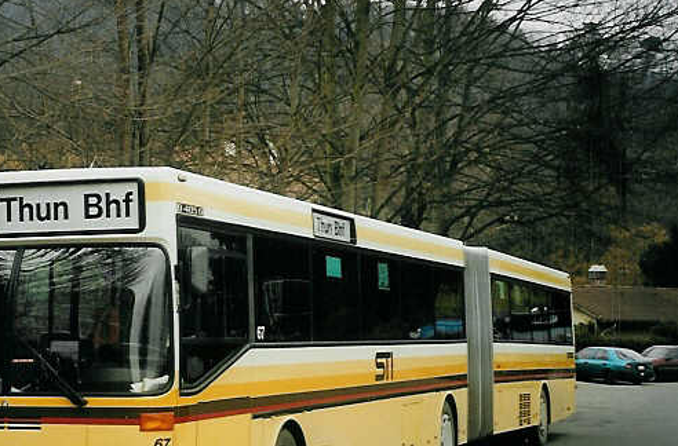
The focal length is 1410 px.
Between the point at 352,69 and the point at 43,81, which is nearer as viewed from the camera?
the point at 43,81

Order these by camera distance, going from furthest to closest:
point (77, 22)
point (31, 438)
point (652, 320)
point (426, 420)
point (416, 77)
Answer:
point (416, 77)
point (652, 320)
point (426, 420)
point (77, 22)
point (31, 438)

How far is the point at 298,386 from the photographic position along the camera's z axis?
1269 centimetres

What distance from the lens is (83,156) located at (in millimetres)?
15984

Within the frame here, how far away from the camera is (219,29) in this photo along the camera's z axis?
17.4m

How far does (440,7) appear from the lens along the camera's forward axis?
25.3 m

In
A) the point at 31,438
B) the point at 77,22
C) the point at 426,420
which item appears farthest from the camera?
the point at 426,420

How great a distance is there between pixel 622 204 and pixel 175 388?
43.3ft

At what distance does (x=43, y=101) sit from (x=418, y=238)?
4.99m

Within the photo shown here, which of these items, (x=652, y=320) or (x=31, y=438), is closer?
(x=31, y=438)

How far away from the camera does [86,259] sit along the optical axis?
10285mm

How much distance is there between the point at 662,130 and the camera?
19929 mm

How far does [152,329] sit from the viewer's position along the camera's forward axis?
1014cm

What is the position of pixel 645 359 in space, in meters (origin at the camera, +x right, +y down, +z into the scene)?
(5.38, 2.42, 25.31)

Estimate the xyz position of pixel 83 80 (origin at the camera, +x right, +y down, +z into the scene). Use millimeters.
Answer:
(-2733, -1528, 15000)

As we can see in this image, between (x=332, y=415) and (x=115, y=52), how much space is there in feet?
16.0

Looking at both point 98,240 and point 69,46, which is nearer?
point 98,240

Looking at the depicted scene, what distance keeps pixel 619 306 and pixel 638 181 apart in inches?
94.9

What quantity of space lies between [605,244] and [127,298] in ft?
45.8

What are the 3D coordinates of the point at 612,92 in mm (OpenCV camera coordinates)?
(4373, -2087, 23046)

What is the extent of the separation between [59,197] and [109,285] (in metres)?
0.78

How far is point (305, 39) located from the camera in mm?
20036

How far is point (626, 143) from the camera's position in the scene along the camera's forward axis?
21.9 metres
